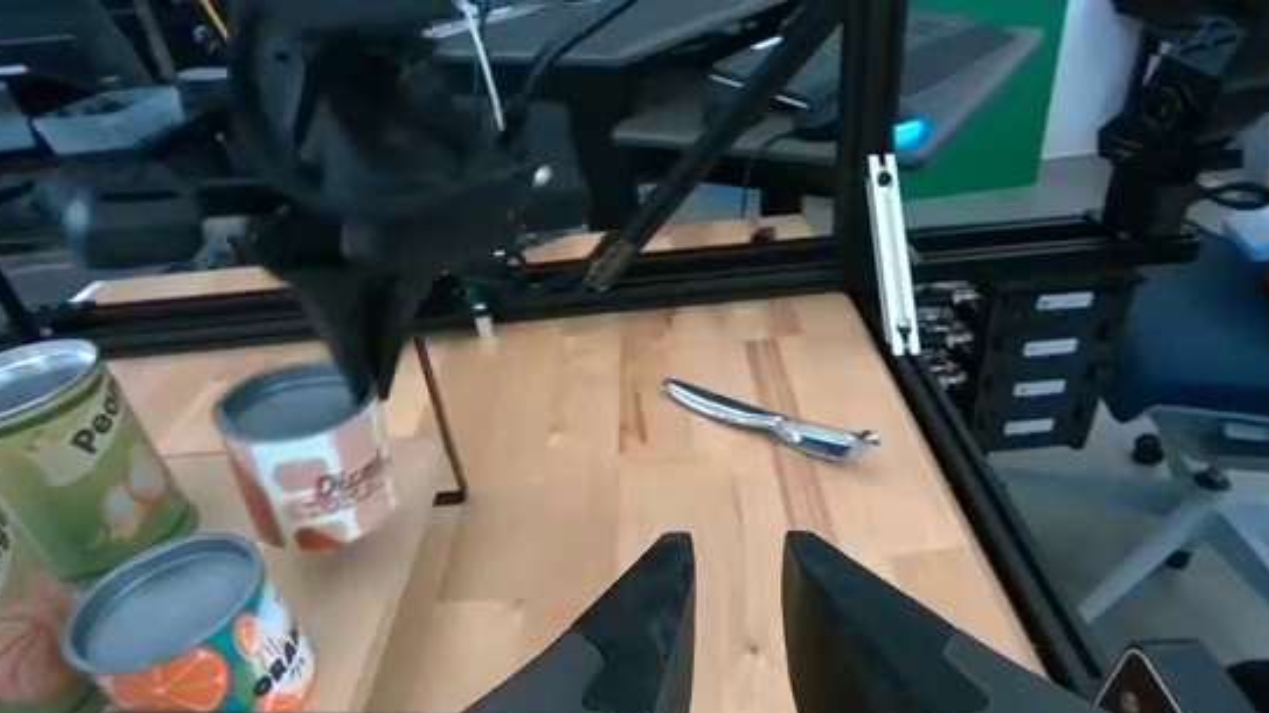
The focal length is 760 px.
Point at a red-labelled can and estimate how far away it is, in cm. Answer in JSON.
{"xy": [307, 433], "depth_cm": 29.8}
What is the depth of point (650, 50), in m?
0.865
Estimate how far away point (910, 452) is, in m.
0.466
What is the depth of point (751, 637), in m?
0.361
